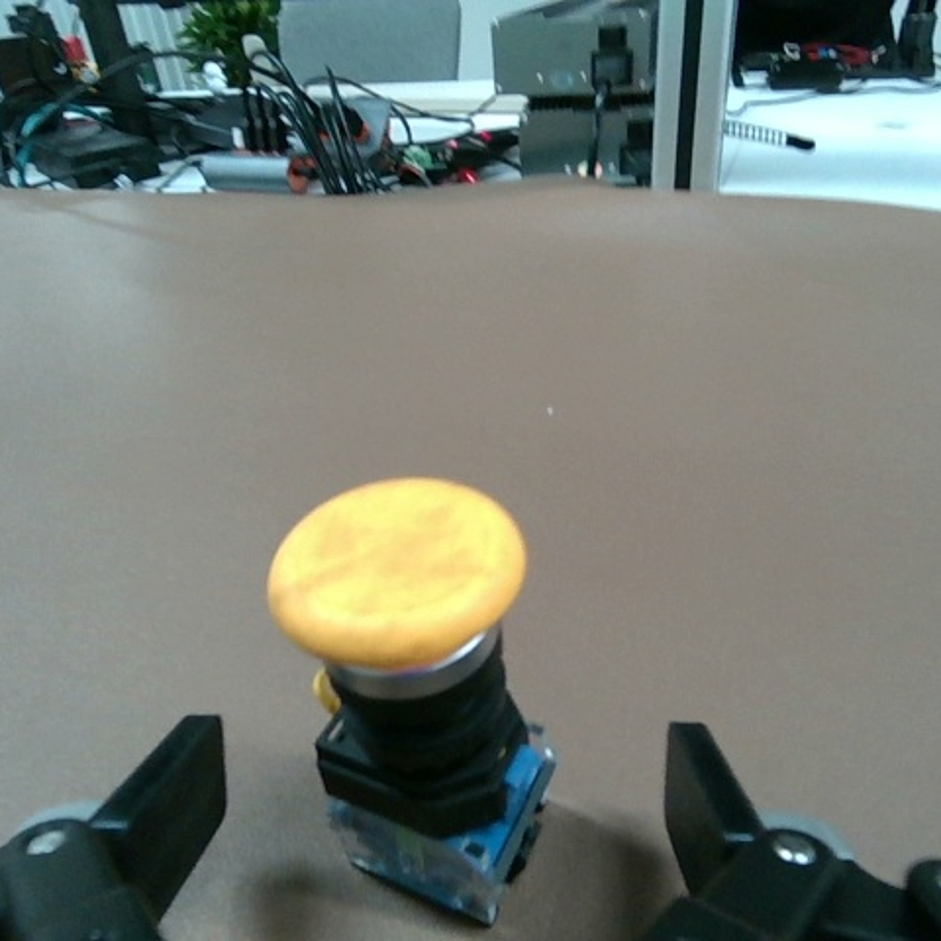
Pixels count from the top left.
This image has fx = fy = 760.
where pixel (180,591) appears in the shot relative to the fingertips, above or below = Above
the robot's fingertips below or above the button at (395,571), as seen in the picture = Below
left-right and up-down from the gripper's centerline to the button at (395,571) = Left by 0.1 in, then up by 2.1 in
